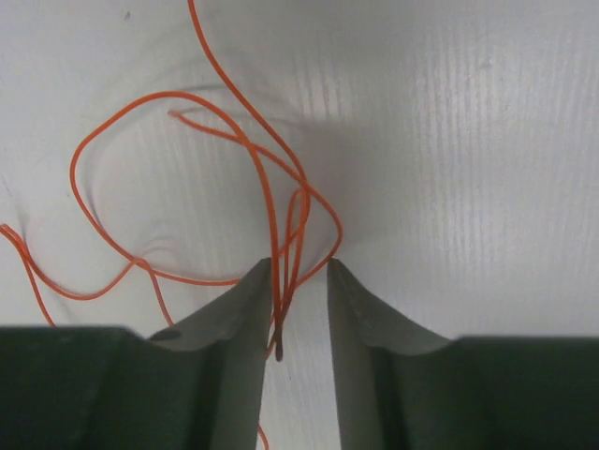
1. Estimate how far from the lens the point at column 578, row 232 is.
around 146 mm
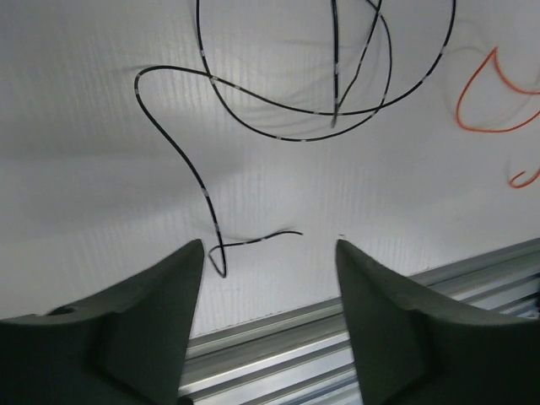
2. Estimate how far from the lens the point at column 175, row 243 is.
around 195 mm
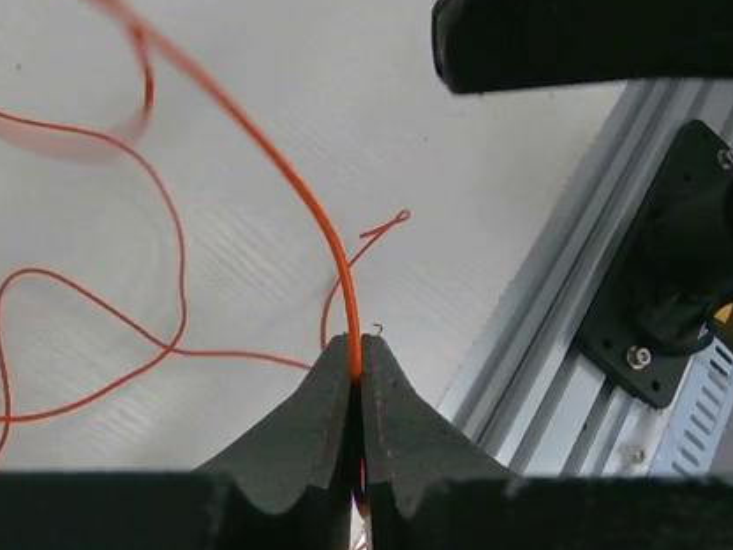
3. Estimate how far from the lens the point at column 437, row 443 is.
around 88 mm
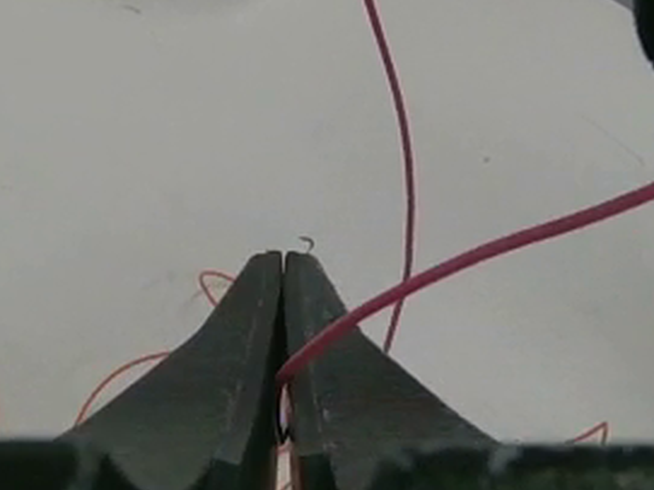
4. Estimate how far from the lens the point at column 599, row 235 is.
around 567 mm
